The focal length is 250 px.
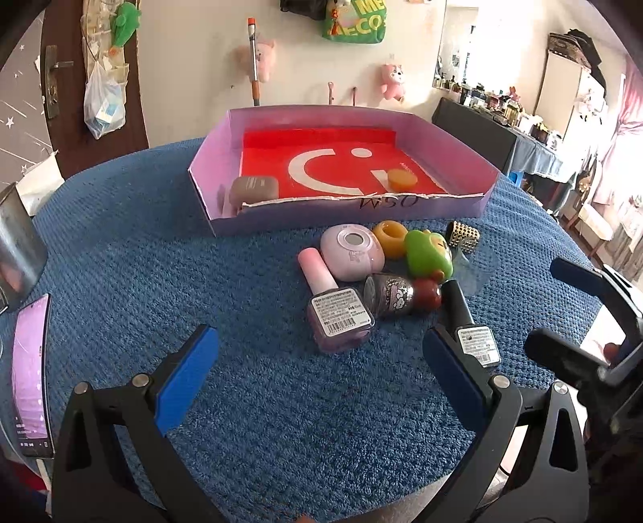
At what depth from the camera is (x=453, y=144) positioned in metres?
0.293

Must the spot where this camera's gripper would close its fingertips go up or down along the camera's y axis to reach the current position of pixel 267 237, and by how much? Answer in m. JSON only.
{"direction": "up", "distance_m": 0.052}

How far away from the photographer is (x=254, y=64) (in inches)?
34.95

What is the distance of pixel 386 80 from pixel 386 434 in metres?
1.547

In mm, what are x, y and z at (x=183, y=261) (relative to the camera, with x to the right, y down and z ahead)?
(-115, 4, 187)

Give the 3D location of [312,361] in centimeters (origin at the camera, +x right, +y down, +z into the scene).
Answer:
(-0.4, 6.3, 14.2)

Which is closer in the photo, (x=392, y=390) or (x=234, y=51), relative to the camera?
(x=392, y=390)

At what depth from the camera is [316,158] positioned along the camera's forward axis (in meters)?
0.338

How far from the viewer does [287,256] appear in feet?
0.657

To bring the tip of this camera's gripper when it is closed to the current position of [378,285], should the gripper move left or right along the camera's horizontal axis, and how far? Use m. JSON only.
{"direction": "right", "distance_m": 0.038}

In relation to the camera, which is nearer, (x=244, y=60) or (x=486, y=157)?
(x=244, y=60)

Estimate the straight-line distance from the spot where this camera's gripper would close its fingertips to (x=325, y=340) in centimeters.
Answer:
1.4

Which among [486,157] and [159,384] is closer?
[159,384]

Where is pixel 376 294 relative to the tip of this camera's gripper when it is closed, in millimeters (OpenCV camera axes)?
(36, -11, 22)

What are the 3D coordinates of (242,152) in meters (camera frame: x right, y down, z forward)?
(-0.116, -0.158, 0.340)

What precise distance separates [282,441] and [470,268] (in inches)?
8.35

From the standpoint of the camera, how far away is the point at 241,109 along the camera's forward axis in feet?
1.023

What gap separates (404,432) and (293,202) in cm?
17.5

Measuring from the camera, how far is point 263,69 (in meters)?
0.932

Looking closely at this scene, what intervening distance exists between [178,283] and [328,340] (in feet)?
0.407

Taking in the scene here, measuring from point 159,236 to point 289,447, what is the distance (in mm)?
213

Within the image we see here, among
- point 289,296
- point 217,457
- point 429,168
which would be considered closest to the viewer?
point 217,457

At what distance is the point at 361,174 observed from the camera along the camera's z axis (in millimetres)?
314

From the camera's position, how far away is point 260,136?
1.131ft

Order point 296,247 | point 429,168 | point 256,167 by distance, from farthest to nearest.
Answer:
point 429,168 > point 256,167 > point 296,247

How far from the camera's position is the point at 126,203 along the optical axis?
0.800ft

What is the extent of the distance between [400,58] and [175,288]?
1624mm
